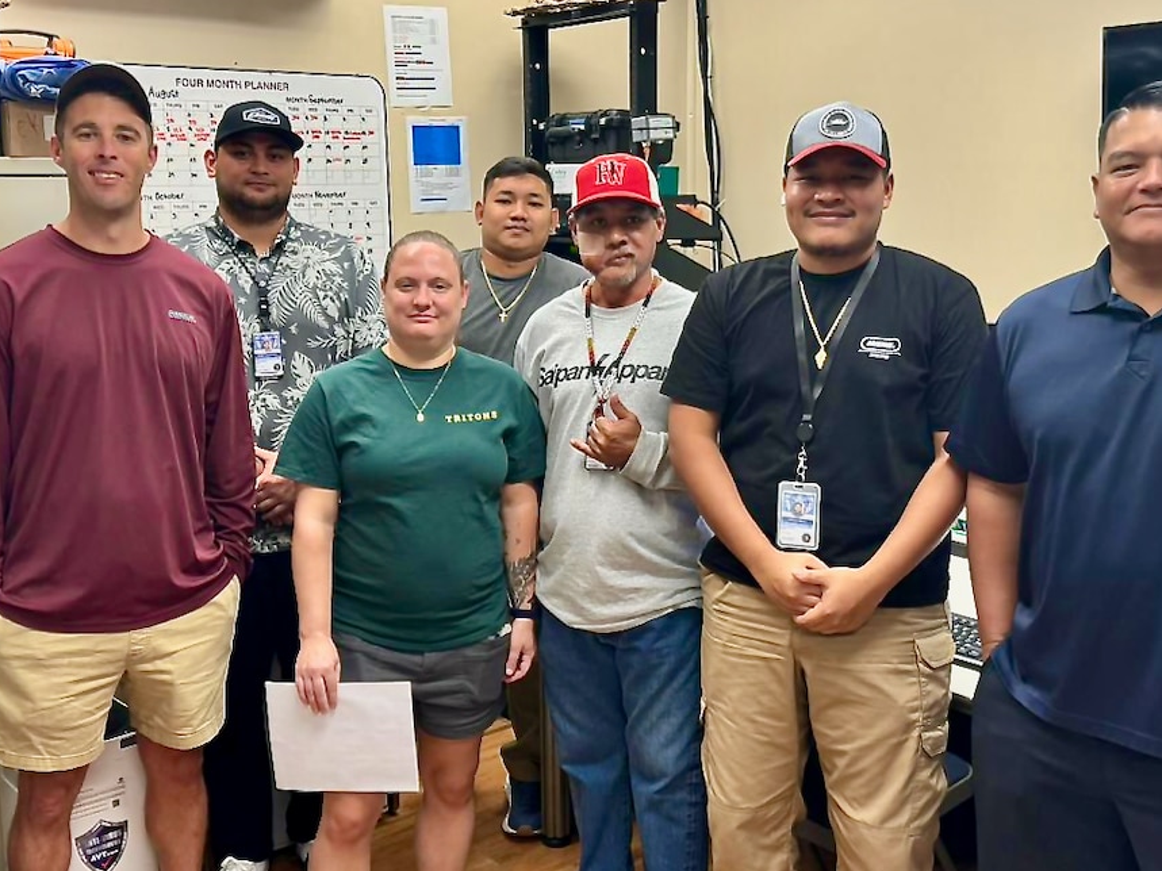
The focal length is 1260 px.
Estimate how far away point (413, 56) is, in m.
4.324
